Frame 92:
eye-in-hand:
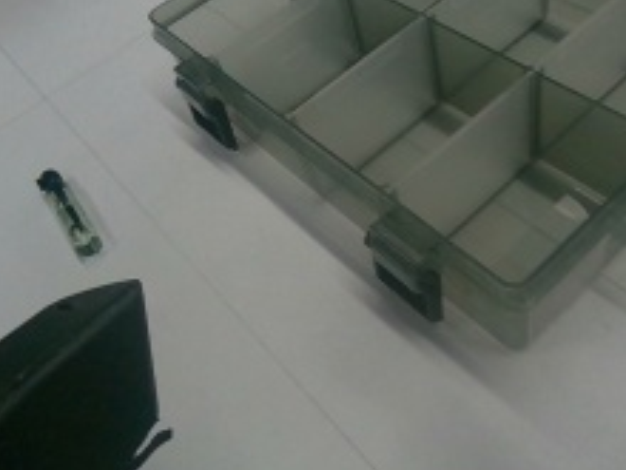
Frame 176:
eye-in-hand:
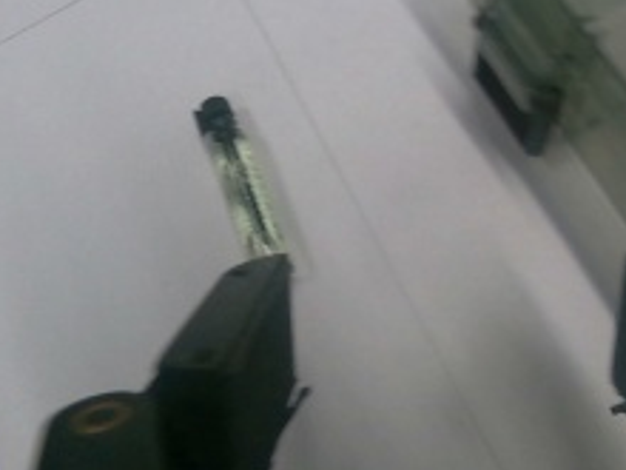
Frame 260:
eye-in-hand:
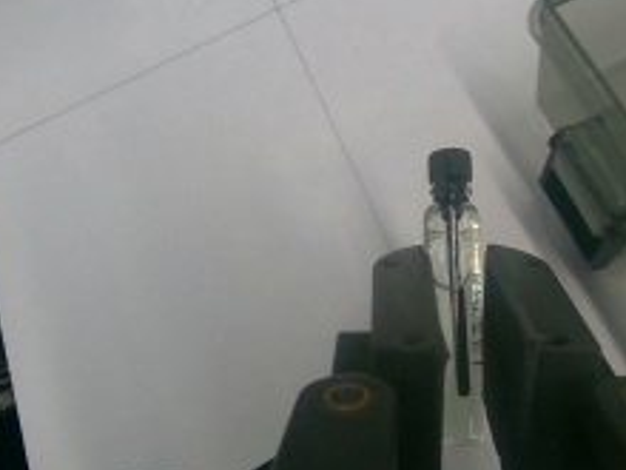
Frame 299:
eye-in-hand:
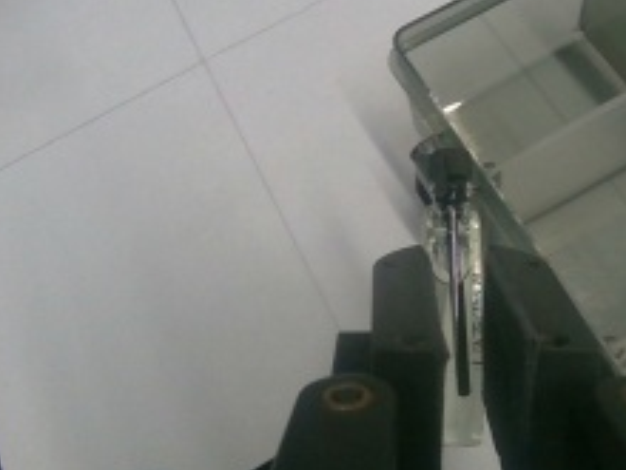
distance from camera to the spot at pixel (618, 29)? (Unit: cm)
17
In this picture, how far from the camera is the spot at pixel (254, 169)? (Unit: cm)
21
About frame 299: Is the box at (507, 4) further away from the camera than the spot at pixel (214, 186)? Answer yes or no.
no
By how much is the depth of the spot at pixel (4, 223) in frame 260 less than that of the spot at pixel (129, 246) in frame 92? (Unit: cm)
6
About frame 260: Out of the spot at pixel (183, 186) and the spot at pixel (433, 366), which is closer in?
spot at pixel (433, 366)
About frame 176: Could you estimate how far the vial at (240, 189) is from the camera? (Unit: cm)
16
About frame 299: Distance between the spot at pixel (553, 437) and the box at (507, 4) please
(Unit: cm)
13
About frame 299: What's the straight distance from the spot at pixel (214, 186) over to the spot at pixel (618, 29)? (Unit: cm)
13
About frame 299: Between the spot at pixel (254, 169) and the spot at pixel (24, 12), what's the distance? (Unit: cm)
13
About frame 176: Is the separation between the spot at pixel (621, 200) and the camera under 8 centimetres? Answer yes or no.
no
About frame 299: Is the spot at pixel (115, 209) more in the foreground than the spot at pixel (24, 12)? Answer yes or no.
yes
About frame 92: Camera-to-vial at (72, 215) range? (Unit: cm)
26
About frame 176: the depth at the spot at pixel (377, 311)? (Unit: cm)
14
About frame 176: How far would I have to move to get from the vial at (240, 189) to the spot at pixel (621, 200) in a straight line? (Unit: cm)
9
